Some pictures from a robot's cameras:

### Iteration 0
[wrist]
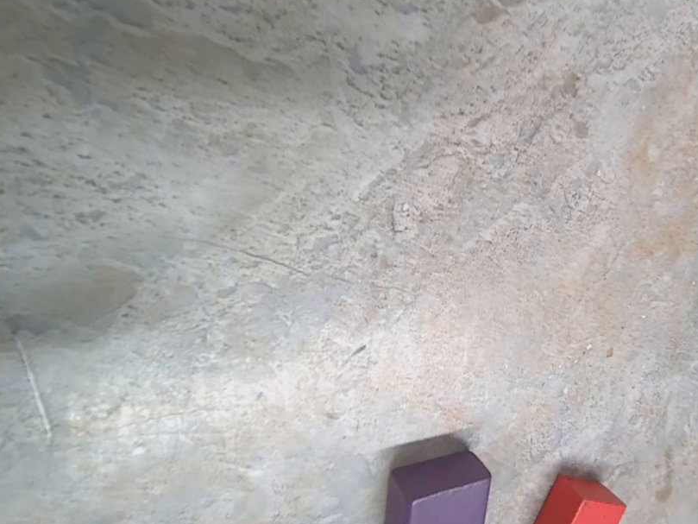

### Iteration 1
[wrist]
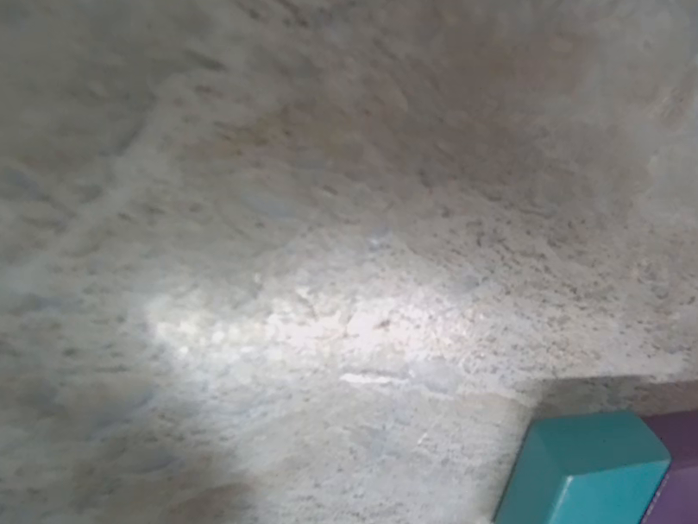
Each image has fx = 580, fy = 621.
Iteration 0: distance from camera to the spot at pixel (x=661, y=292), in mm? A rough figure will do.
196 millimetres.
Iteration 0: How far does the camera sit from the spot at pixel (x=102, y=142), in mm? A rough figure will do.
127 millimetres.
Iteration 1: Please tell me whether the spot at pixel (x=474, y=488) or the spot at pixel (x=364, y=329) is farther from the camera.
The spot at pixel (x=474, y=488).
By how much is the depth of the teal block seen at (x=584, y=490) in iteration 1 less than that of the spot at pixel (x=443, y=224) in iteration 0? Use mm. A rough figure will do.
53 millimetres.
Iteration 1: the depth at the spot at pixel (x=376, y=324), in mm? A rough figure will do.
92 millimetres.
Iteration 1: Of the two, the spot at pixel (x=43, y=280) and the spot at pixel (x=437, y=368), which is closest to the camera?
The spot at pixel (x=43, y=280).
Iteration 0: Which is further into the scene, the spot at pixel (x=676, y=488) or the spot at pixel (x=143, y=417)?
The spot at pixel (x=676, y=488).
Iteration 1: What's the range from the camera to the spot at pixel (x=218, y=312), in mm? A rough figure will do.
85 millimetres.
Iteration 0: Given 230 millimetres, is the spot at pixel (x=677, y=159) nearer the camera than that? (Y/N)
Y.
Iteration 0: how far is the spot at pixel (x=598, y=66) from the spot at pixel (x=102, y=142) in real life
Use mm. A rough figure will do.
126 millimetres.
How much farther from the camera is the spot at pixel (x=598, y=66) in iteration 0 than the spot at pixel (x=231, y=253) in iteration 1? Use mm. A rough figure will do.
76 millimetres.
